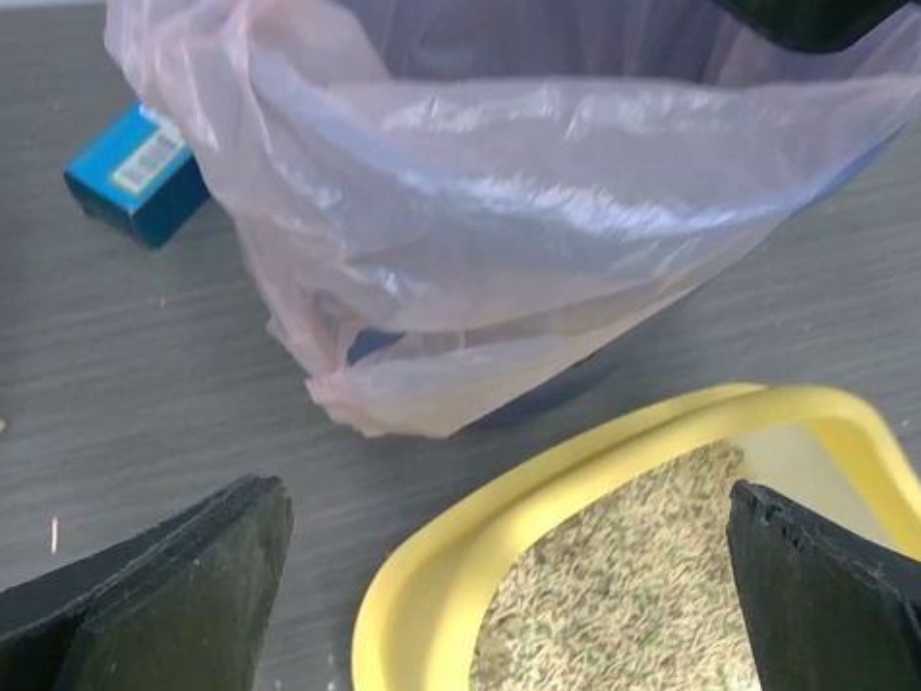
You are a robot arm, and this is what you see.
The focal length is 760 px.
- Give me the side offset to the small blue box seen at (140,173), measured from the fingertips.
- Left: 209 mm.
- Along the approach axis, how far is the small blue box seen at (140,173) ahead of the jaws?
- 289 mm.
- How far away along the pointing direction is the bin seen at (484,188) from the gripper fingertips?
- 73 mm.
